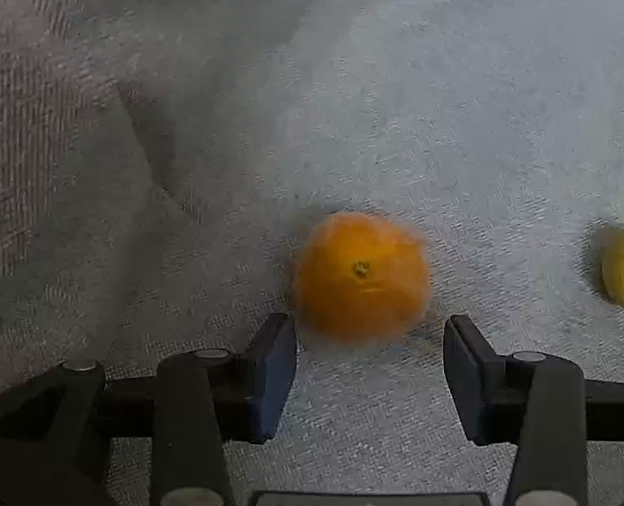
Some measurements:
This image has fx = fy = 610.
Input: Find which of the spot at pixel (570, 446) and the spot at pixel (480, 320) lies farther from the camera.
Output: the spot at pixel (480, 320)
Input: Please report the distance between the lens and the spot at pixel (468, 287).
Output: 20.6 cm
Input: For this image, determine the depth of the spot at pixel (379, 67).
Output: 22.7 cm
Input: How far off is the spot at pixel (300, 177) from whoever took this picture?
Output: 21.3 cm
